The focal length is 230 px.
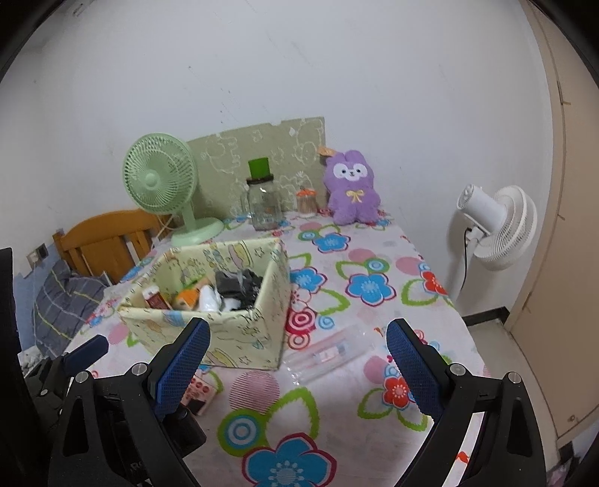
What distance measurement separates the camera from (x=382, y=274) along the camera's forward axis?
0.377 metres

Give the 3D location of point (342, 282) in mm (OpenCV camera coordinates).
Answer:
(74, 43, 373)

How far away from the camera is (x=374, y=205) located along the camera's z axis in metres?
0.556

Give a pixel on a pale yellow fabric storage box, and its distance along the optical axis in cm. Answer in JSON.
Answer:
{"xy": [240, 337], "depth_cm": 21.1}

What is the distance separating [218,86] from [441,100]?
2.271 feet

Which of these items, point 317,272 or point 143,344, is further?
point 317,272

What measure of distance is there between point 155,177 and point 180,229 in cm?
24.6

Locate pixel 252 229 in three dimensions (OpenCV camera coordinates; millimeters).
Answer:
(-124, -76, 625)

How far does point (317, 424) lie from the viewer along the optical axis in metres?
0.180

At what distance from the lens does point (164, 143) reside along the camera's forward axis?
1.365 ft

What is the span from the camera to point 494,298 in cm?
88.1

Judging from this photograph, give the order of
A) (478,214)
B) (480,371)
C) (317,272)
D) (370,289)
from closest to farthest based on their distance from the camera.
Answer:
(480,371)
(370,289)
(317,272)
(478,214)

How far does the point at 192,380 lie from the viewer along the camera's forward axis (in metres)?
0.224

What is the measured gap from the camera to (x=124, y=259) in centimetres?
80.7

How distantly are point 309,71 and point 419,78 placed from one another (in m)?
0.340

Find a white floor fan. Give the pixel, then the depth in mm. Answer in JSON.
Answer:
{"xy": [490, 229], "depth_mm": 504}

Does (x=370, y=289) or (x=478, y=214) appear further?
(x=478, y=214)

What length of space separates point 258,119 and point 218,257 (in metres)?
0.464

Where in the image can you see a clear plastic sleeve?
(330, 352)

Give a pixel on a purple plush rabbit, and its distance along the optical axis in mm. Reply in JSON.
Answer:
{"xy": [352, 187], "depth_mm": 546}

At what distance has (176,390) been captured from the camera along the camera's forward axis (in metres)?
0.067
